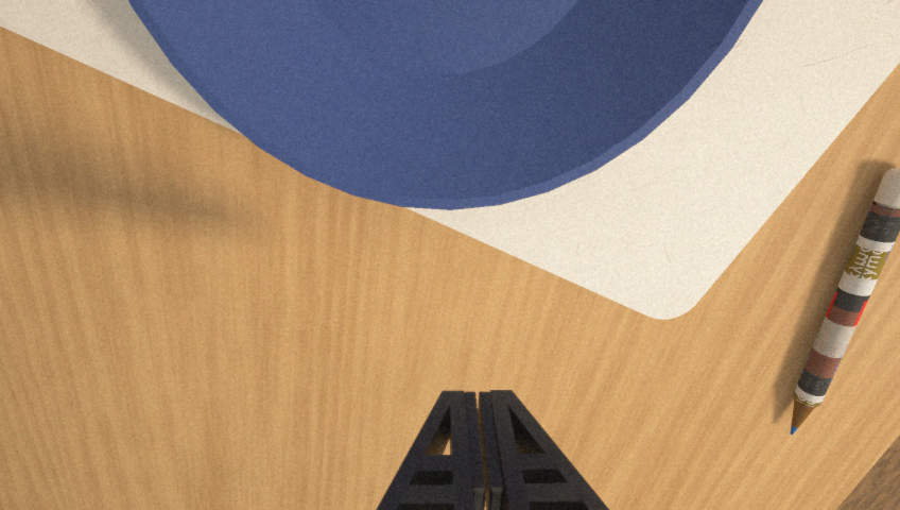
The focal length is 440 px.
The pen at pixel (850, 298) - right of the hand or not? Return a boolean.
true
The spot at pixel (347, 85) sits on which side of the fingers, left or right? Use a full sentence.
From the hand's current position, the spot at pixel (347, 85) is to the left.
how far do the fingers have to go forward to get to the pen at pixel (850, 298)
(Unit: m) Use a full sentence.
To be level with the pen at pixel (850, 298), the gripper must still advance 0.053 metres.
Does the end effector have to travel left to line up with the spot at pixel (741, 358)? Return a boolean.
false
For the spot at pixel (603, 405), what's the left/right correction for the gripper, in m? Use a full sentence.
The lateral offset of the spot at pixel (603, 405) from the gripper fingertips is 0.060 metres right.
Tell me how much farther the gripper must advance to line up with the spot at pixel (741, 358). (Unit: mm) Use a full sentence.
Along the tool axis, the spot at pixel (741, 358) sits beyond the tool tip by 61 millimetres.
